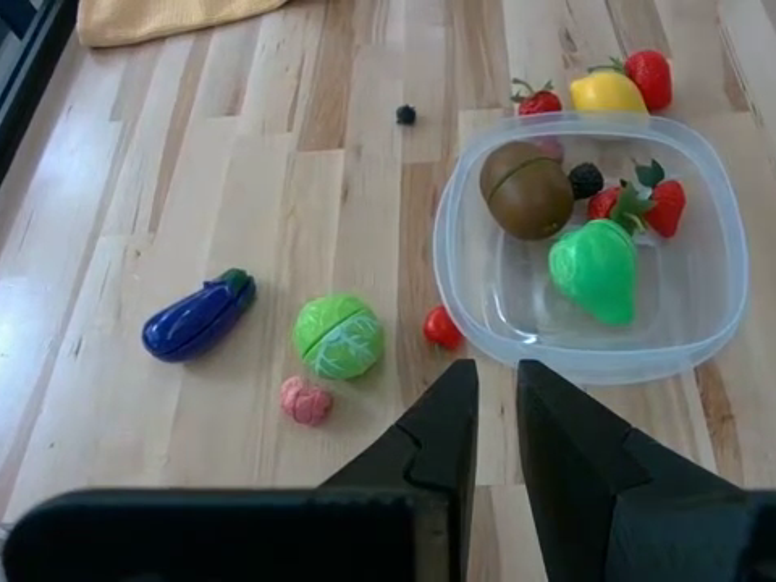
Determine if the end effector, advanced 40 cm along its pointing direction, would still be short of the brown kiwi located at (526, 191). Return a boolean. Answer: false
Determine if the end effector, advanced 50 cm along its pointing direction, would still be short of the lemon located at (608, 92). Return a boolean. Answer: false
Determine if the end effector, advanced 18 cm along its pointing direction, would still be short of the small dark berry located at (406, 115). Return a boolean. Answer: true
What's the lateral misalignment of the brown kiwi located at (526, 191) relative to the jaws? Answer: right by 31 mm
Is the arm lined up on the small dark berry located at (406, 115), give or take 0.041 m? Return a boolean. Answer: false
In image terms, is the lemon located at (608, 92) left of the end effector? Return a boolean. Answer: false
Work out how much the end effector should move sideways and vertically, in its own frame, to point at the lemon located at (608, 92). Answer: right by 94 mm, then up by 64 mm
